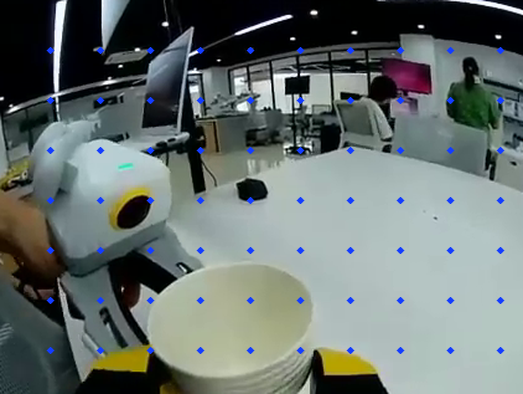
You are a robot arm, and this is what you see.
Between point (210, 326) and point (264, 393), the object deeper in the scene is point (210, 326).
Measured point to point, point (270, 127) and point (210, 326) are 194.9 inches apart.
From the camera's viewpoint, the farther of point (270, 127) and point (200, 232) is point (270, 127).
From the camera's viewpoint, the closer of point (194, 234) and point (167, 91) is point (194, 234).
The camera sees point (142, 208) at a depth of 5.6 inches.
